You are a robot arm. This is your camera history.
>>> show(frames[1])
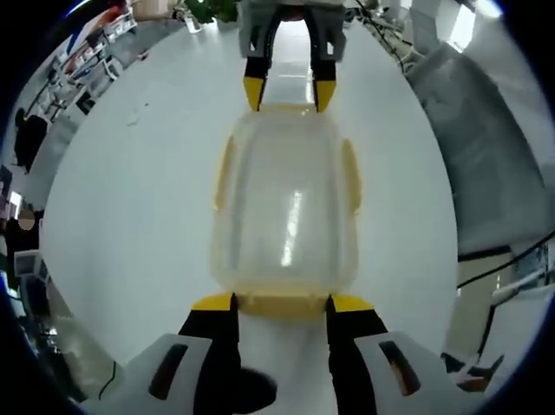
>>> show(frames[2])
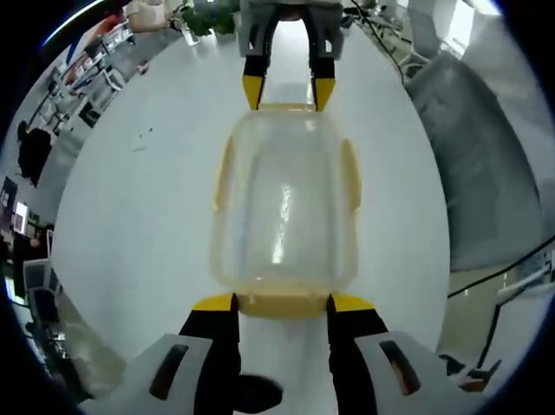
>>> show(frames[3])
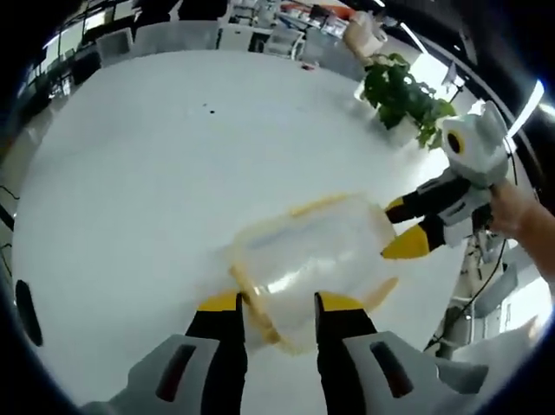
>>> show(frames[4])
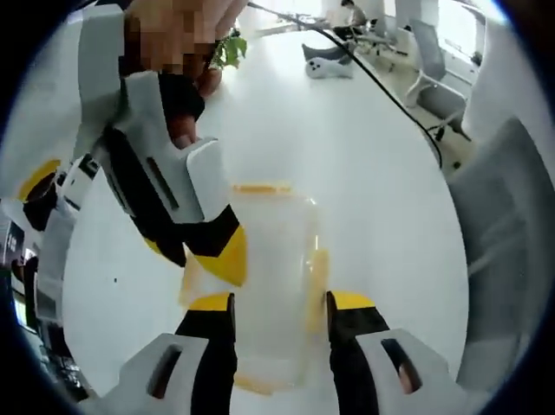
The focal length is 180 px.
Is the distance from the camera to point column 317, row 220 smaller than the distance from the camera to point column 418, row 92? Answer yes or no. Yes.
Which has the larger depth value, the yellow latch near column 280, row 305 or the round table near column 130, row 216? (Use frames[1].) round table
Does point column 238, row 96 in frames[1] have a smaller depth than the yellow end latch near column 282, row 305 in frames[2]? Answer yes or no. No.
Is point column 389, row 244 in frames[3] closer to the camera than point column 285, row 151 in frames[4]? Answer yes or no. Yes.
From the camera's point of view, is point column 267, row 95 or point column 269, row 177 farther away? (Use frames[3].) point column 267, row 95
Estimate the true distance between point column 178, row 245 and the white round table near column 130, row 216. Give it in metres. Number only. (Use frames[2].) 0.135
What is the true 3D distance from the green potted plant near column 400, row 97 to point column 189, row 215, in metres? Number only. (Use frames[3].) 0.608
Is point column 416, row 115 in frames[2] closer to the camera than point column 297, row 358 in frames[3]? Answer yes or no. No.
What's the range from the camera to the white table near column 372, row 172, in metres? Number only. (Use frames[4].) 0.237
